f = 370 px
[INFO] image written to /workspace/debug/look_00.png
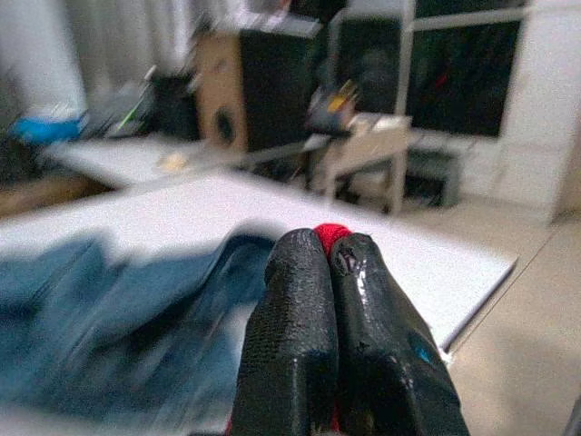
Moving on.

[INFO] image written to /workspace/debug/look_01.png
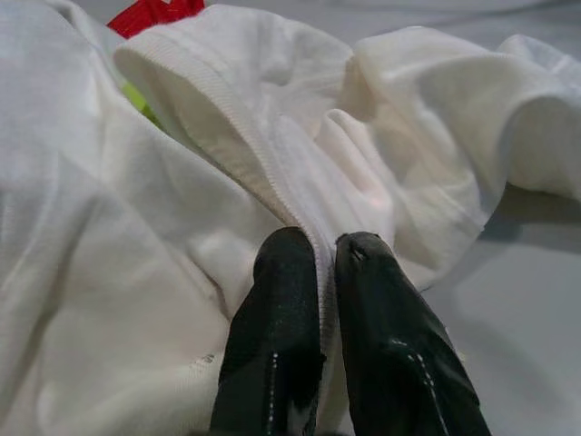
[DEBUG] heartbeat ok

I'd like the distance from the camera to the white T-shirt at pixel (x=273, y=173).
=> 101mm from the camera.
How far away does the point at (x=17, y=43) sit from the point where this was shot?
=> Its depth is about 107mm.
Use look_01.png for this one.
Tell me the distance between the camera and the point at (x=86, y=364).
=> It's about 89mm away.
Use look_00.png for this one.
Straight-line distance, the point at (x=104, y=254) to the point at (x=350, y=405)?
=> Estimated: 495mm.
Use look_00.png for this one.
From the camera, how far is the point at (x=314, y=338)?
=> The point at (x=314, y=338) sits about 59mm away.
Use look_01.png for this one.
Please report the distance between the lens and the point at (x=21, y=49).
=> That's 108mm.
